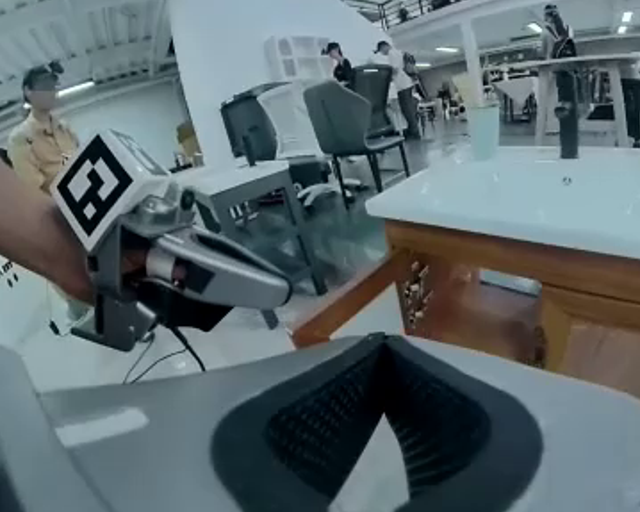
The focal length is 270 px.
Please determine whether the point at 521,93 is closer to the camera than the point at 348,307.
No.
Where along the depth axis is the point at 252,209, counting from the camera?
6.1 ft.
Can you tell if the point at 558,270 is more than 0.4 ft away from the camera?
Yes.
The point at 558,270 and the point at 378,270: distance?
1.0 ft.
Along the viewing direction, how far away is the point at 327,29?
10.4 ft.
